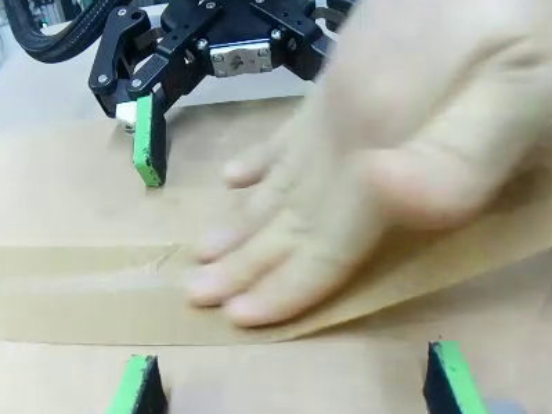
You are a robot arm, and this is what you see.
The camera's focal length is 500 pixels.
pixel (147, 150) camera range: 8.6 in
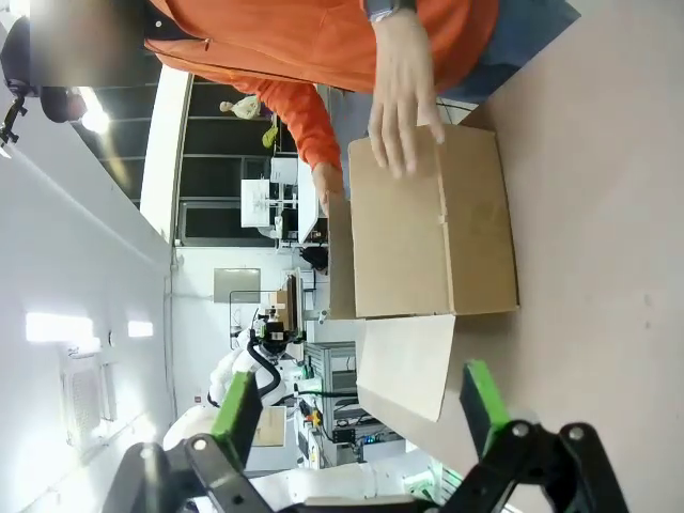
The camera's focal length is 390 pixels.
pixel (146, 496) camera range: 3.2 in
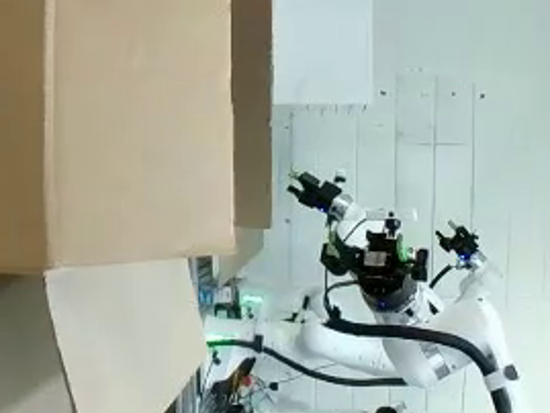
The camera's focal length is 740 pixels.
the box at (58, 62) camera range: 15.2 in
